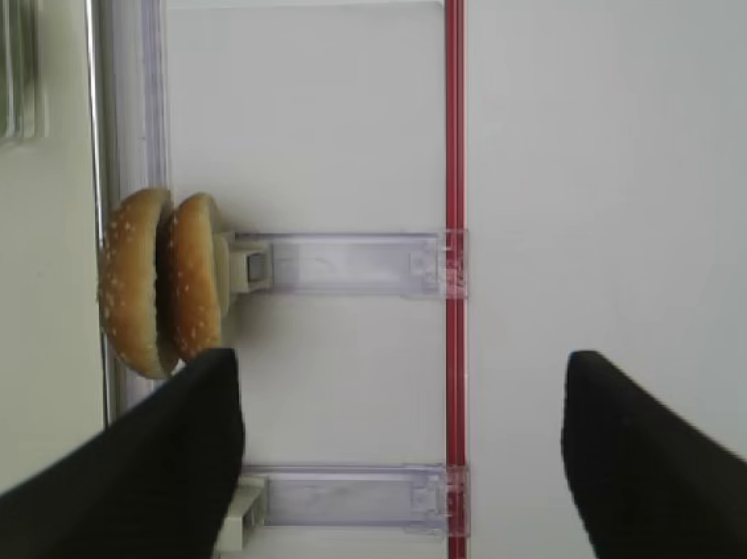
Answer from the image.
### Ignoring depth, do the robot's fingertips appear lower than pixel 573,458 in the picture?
No.

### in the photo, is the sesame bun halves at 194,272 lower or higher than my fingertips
In the photo, the sesame bun halves at 194,272 appears higher than the fingertips.

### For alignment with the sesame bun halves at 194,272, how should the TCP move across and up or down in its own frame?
Move 8.8 centimeters to the left and 4.7 centimeters down.

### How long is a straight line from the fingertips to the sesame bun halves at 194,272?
Around 18.0 centimeters, I'd say.

